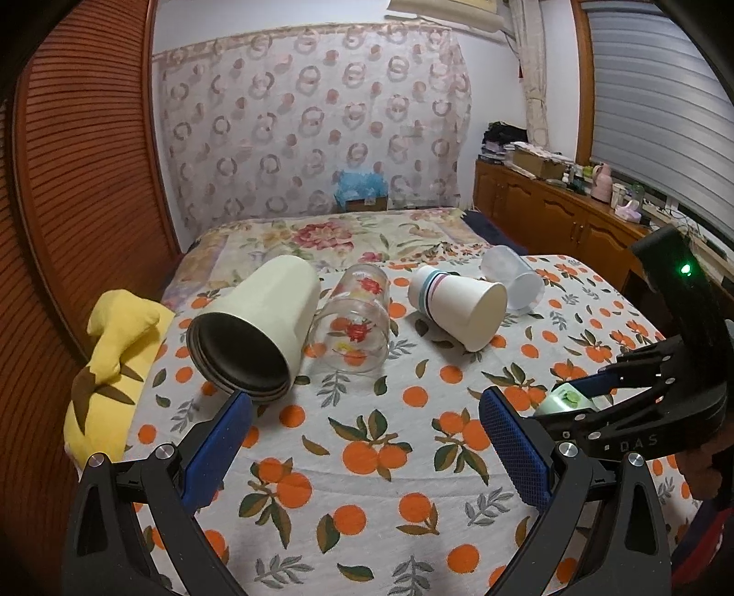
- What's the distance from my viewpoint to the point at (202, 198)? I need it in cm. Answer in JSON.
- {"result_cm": 176.4}
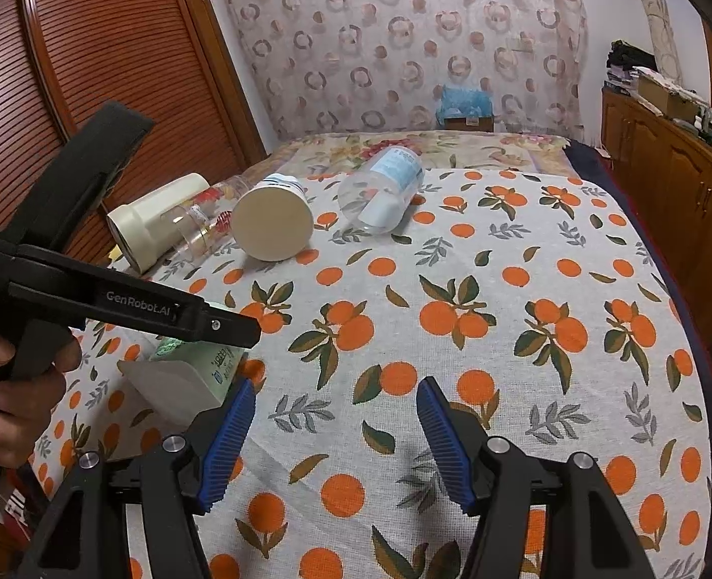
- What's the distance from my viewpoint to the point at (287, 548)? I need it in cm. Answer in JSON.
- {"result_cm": 10.7}
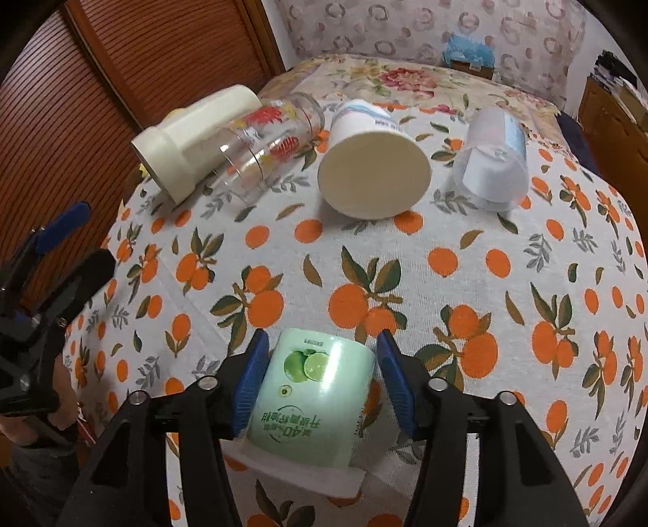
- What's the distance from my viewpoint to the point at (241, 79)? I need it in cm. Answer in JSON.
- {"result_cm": 83.9}
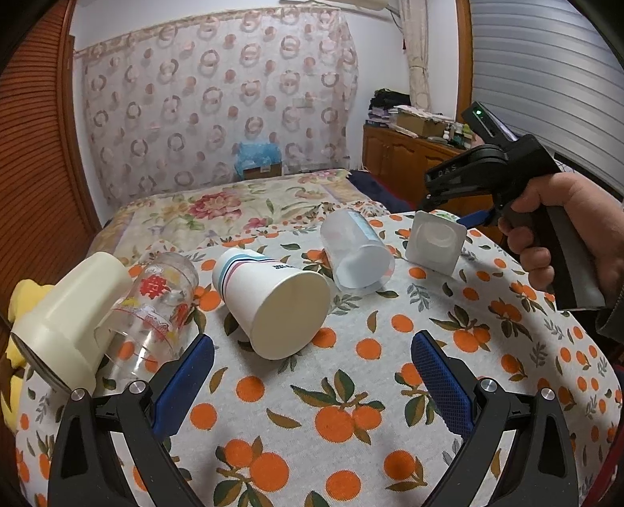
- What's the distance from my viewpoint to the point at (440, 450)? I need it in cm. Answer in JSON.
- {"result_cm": 10.7}
